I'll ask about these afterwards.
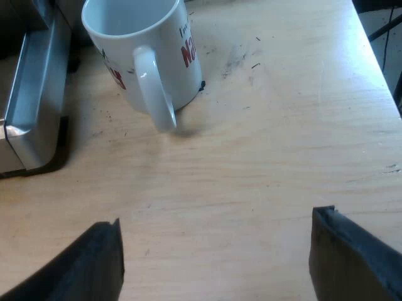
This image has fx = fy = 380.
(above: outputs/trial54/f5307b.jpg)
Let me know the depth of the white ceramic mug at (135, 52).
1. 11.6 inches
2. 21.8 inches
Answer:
1
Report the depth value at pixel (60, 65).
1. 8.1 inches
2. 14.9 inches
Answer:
2
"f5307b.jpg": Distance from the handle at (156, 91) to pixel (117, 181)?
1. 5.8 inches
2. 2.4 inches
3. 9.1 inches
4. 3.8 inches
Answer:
4
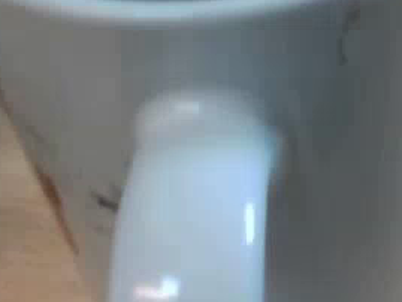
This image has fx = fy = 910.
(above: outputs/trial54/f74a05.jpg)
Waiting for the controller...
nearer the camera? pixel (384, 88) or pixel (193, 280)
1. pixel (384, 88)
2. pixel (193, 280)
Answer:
2
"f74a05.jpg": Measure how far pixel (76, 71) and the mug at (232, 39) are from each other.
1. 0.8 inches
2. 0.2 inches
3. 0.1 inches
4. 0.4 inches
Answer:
1
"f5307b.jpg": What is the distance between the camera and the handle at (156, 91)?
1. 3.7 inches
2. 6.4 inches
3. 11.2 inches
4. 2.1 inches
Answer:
3
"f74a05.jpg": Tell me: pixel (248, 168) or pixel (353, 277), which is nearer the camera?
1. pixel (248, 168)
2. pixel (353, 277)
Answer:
1
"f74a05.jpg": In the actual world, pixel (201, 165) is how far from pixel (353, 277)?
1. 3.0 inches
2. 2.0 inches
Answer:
2
